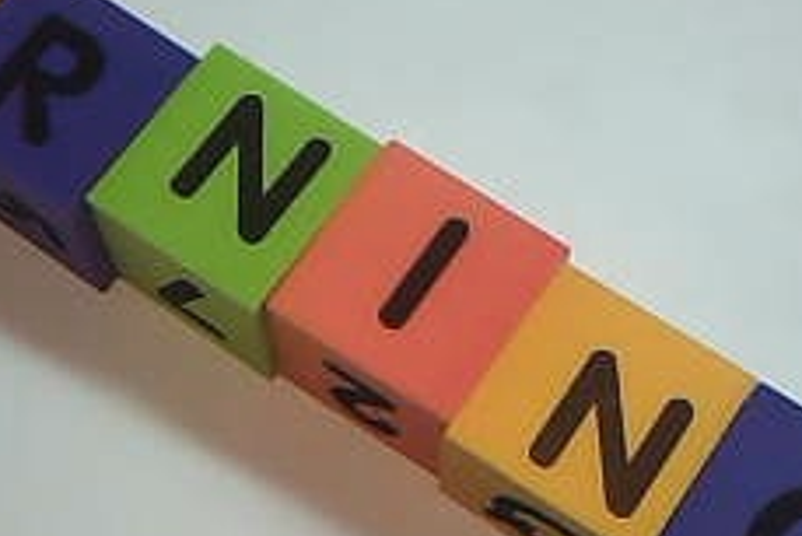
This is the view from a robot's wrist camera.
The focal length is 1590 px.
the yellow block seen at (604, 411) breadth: 49 mm
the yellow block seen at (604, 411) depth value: 349 mm
